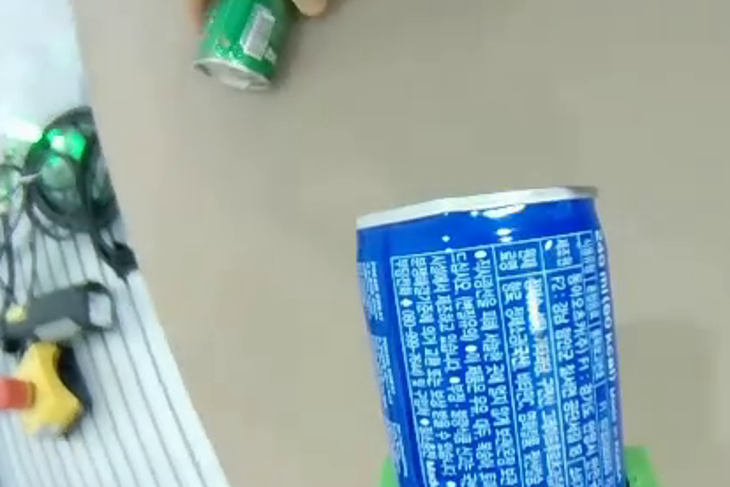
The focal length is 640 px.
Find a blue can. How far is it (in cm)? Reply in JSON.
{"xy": [505, 412], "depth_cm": 10.4}
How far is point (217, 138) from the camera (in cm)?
40.4
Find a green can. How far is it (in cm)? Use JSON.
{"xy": [249, 20], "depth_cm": 34.0}
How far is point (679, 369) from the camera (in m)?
0.271
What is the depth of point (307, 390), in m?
0.354
